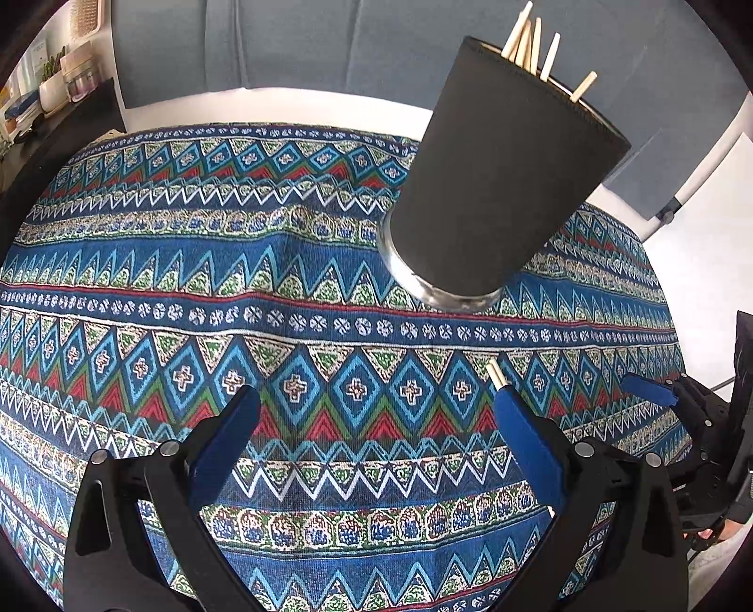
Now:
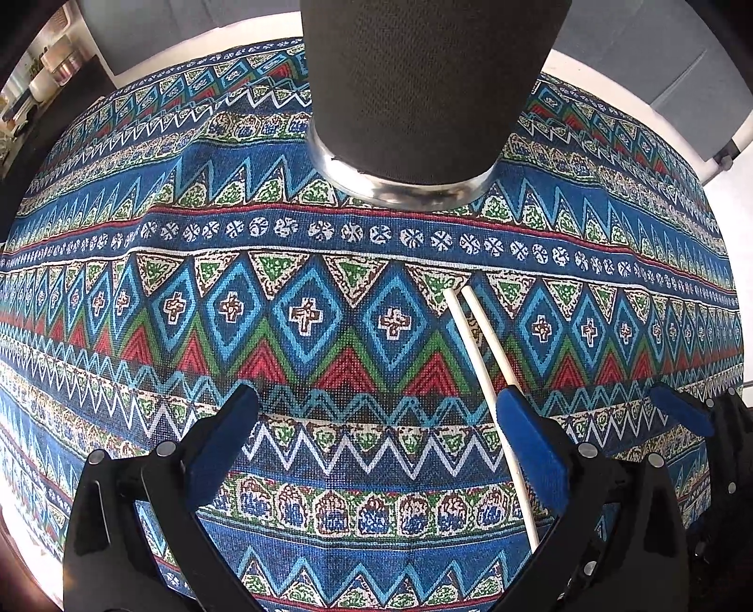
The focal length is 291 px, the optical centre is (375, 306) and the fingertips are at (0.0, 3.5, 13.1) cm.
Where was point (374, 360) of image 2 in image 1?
[453, 414]
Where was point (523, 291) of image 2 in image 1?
[527, 361]
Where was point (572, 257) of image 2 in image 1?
[552, 334]
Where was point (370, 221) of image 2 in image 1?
[438, 322]
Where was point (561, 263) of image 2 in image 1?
[546, 340]
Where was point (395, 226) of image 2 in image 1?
[453, 325]
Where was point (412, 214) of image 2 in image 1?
[461, 316]
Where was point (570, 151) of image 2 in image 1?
[547, 253]
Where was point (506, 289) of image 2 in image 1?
[518, 361]
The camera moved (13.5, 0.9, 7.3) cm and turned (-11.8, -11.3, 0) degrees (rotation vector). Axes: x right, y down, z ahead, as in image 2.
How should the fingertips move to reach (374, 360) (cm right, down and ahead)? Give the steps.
Same point in image 1: (453, 414)
Lens distortion: too large to triangulate
Depth ≈ 10.2 cm
Right of the camera = (x − centre x) × depth / focal length = (374 − 375) × 10.2 / 291 = 0.0 cm
Down from the camera = (y − centre y) × depth / focal length = (360 − 306) × 10.2 / 291 = 1.9 cm
From the fingertips = (right, down, depth) − fingertips = (0.0, 1.9, 10.2) − (0.0, 3.5, 13.1) = (0.0, -1.6, -2.9) cm
Between the fingers? no
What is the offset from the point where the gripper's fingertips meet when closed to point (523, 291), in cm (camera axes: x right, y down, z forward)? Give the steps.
Same point in image 1: (527, 361)
Lens distortion: too large to triangulate
Depth ≈ 11.1 cm
Right of the camera ≈ 6.3 cm
Down from the camera ≈ -0.6 cm
From the fingertips = (right, down, depth) − fingertips = (6.3, -0.6, 11.1) − (0.0, 3.5, 13.1) = (6.3, -4.1, -2.0) cm
Between the fingers? no
